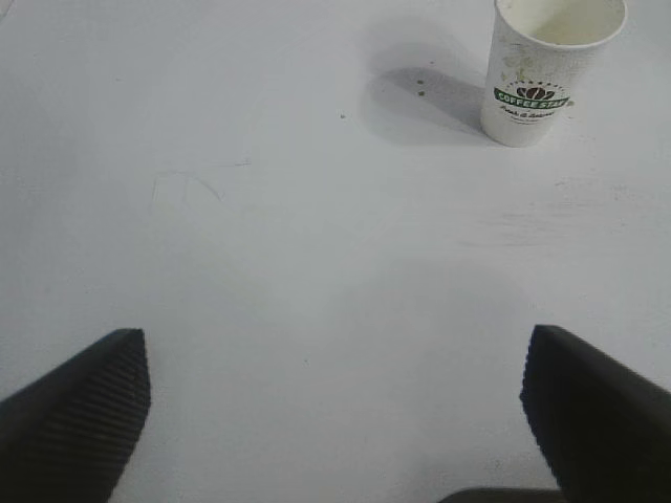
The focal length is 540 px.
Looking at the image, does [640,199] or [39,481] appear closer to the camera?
[39,481]

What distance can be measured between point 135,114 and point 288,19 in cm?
18.2

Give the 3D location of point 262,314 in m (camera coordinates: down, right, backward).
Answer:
(0.056, -0.057, -0.392)

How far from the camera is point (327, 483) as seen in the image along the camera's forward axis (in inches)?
13.27

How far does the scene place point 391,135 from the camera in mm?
473

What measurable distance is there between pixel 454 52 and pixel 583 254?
9.14 inches

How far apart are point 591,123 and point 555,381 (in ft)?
1.408

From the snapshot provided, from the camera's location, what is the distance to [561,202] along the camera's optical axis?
17.21 inches

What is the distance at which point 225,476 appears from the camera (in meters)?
0.340

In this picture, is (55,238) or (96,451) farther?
(55,238)

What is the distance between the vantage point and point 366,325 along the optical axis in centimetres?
38.7

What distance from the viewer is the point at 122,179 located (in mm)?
452

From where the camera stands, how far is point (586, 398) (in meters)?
0.099

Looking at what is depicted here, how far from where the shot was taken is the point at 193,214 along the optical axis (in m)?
0.435

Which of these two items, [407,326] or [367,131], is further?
[367,131]

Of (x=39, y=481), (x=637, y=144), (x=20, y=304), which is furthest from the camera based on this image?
(x=637, y=144)

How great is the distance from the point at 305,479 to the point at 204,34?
42.1 cm

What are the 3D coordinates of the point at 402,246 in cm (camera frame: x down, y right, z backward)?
(0.7, 4.7, -41.9)

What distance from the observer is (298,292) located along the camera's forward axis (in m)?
0.401

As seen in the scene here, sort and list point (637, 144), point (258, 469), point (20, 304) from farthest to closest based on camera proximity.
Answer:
point (637, 144) → point (20, 304) → point (258, 469)

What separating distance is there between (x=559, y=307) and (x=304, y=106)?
27.4 centimetres

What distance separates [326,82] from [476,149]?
0.500 feet

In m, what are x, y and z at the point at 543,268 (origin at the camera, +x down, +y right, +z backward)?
(0.023, 0.151, -0.408)
